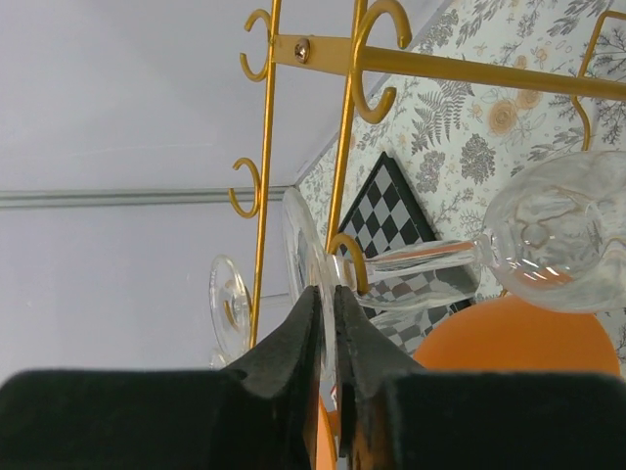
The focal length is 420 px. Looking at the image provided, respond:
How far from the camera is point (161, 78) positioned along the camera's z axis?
627mm

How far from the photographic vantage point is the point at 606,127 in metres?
0.374

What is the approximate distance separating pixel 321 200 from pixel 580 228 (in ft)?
2.470

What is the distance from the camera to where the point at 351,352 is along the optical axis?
0.087 metres

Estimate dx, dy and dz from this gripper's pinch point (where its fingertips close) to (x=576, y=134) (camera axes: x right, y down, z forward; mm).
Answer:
(252, -118, 251)

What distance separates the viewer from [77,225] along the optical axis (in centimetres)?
92.6

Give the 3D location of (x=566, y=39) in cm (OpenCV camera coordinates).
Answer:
(25.0, -19.2, 40.4)

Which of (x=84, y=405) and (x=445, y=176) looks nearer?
(x=84, y=405)

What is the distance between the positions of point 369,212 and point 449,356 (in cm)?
51.1

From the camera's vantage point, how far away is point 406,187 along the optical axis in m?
0.638

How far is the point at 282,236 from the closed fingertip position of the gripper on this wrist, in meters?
0.953

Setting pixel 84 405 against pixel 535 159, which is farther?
pixel 535 159

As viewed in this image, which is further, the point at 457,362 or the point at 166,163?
the point at 166,163

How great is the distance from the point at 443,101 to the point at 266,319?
2.162 feet

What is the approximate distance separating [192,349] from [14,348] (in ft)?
1.077

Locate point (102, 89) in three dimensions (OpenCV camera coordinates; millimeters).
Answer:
(-307, -212, 629)

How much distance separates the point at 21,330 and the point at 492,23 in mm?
953

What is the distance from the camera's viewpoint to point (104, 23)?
1.695ft

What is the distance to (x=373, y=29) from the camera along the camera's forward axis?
0.602 m

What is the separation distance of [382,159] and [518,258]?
48.3 centimetres

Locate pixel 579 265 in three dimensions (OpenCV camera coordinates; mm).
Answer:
(132, 15, 203)

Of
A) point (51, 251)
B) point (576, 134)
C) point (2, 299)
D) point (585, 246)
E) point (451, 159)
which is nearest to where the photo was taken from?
point (585, 246)

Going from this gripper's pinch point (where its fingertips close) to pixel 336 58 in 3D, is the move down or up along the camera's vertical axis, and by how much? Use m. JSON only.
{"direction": "up", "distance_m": 0.085}

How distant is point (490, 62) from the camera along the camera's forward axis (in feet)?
1.614

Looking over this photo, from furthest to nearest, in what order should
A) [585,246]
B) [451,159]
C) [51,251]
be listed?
[51,251] → [451,159] → [585,246]

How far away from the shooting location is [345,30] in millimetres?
591

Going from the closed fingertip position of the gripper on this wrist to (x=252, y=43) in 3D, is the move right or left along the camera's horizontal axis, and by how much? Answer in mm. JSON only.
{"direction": "left", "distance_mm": 88}
